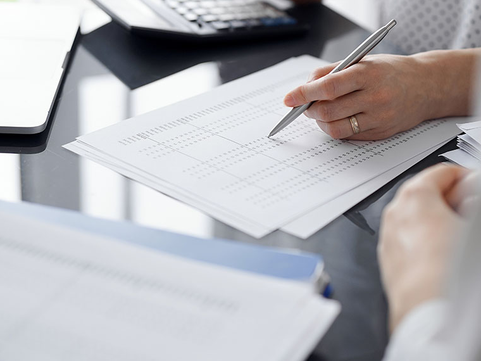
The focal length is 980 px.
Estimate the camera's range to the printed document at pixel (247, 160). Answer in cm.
roughly 71.2 cm
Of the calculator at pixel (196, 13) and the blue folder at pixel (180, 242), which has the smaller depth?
the blue folder
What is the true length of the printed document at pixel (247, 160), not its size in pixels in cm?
roughly 28.1 cm
